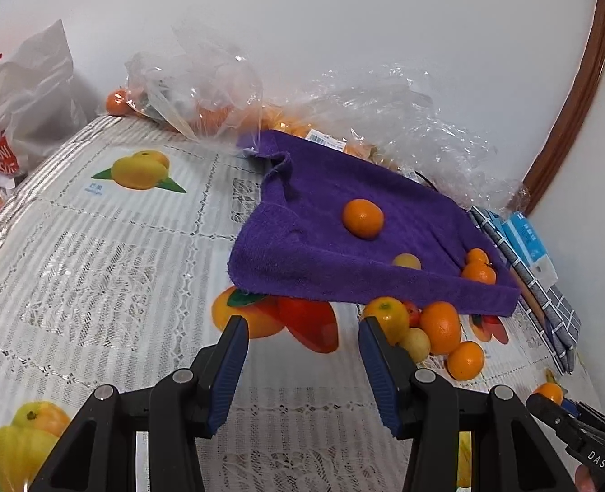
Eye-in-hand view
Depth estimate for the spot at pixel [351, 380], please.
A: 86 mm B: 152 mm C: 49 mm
B
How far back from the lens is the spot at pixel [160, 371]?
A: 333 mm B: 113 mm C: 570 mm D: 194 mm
B
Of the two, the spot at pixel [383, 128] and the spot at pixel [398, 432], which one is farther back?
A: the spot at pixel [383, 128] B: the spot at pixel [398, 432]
A
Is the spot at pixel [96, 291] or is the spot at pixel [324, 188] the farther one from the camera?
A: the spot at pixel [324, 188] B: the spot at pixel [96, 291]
A
